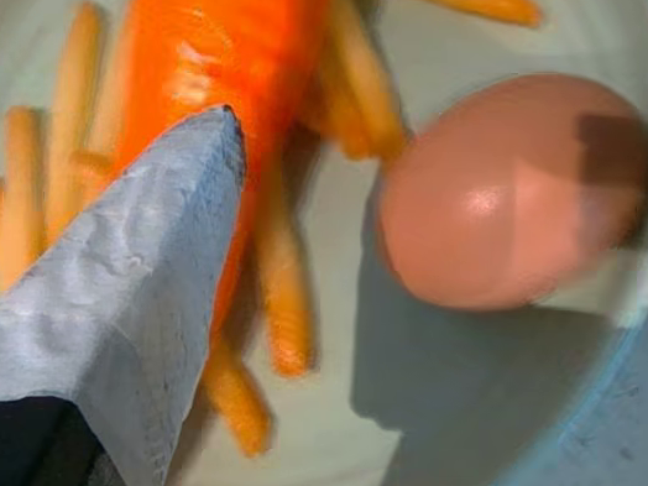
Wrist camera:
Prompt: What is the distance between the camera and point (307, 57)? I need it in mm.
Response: Looks like 190 mm.

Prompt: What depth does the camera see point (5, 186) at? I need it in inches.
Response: It's about 9.4 in away.

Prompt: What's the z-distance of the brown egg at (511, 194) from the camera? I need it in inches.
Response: Estimated at 6.1 in.

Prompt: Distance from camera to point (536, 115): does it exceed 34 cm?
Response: no

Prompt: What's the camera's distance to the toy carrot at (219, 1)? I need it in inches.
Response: Roughly 7.0 in.

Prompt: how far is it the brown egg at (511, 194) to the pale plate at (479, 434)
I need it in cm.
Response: Looks like 5.3 cm.

